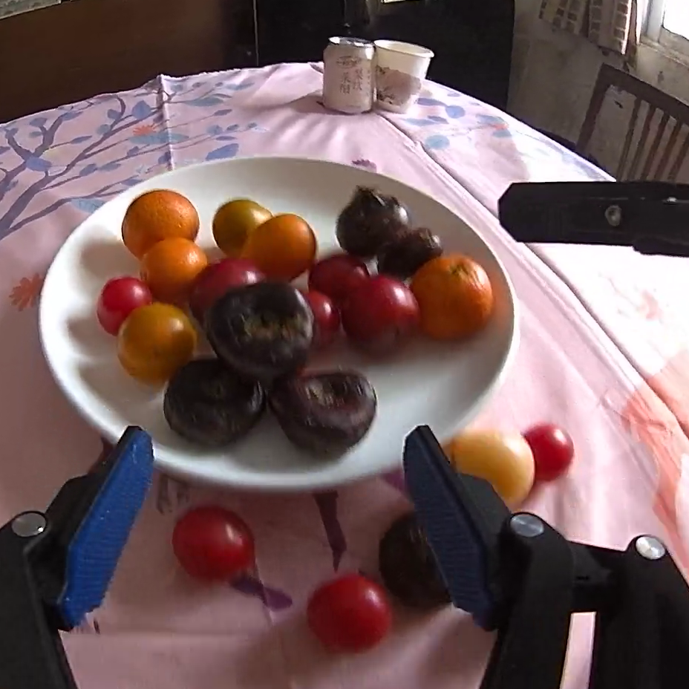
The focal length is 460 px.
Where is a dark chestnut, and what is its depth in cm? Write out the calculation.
Position in the image: (322, 413)
Opposite edges: (278, 420), (375, 408)
Span in pixels = √((375 − 278)² + (420 − 408)²) = 98 px
Actual span ≈ 4.1 cm
Distance from the camera = focal length × actual span ÷ span in pixels = 460 × 4.1 ÷ 98 = 19.2 cm
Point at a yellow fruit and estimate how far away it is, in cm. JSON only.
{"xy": [496, 456], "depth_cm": 15.5}
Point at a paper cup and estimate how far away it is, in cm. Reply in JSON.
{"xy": [401, 64], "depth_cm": 47.6}
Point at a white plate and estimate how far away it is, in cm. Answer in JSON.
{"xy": [438, 386], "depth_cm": 21.2}
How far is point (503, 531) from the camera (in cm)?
7.2
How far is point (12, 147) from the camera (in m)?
0.46
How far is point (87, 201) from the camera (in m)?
0.36
